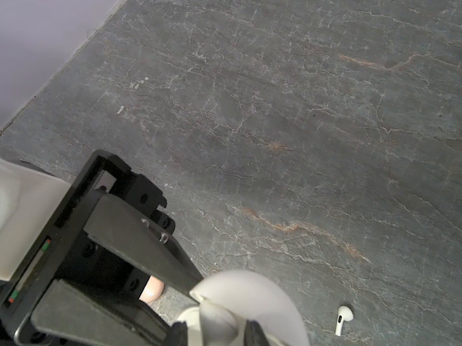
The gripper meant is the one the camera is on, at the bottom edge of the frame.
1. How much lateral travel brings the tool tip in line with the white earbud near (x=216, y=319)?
Right: 1 millimeter.
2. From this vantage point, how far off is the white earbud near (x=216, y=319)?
Roughly 99 millimeters.
